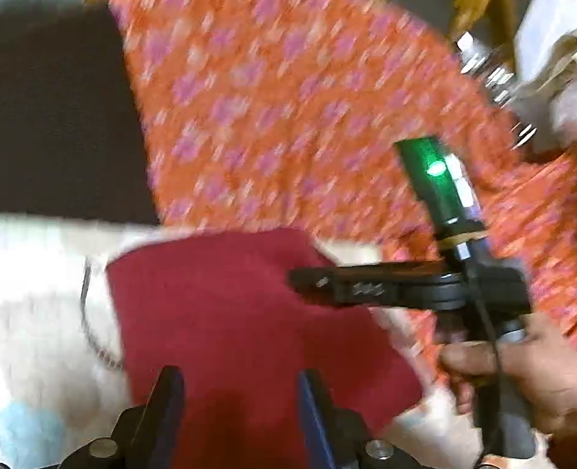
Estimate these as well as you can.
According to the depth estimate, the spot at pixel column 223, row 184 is 19 inches from the camera.
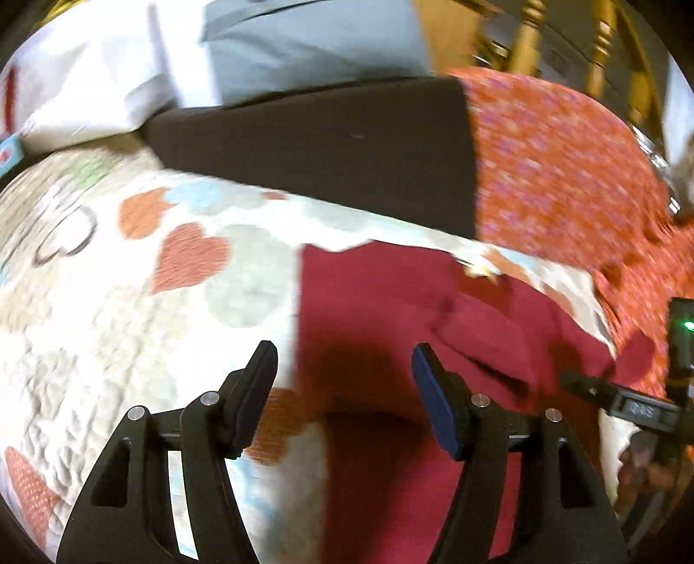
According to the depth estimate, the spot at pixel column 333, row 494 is 6 inches from the camera.
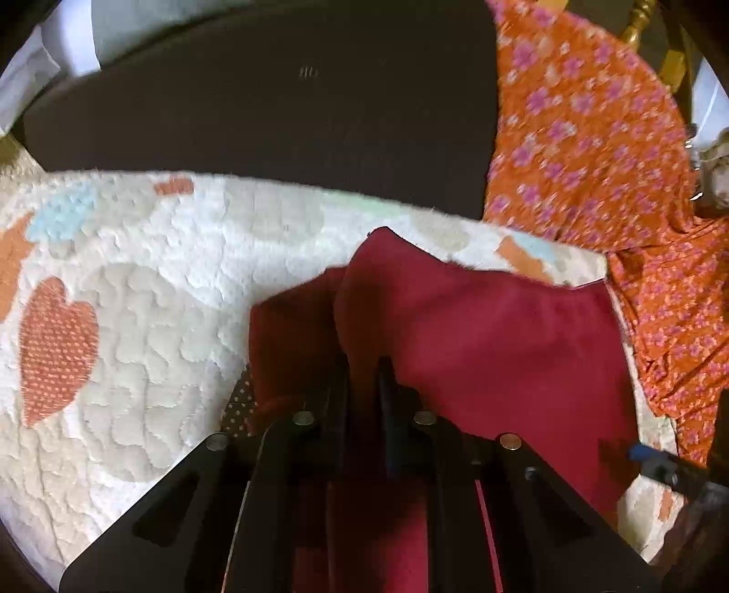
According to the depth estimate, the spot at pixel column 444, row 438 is 3 inches from the camera.
